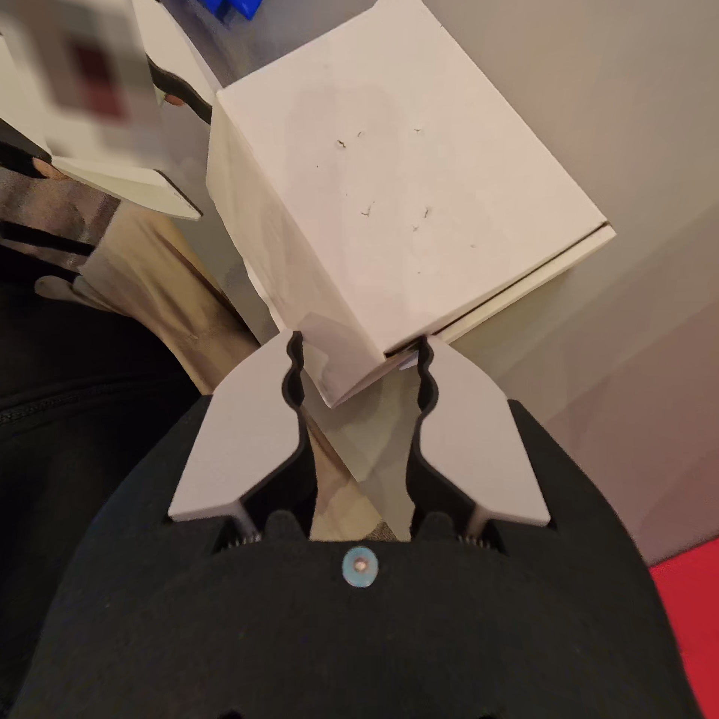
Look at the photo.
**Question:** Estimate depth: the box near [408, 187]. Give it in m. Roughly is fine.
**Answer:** ~0.12 m

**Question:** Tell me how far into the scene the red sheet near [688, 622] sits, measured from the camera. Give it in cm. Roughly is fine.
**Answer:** ~13 cm

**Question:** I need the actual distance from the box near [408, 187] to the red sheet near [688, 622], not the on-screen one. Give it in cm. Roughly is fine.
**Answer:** ~22 cm

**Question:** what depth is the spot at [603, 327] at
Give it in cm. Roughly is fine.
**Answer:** ~17 cm

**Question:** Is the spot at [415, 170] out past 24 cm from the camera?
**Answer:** nope

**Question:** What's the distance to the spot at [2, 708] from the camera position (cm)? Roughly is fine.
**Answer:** ~13 cm

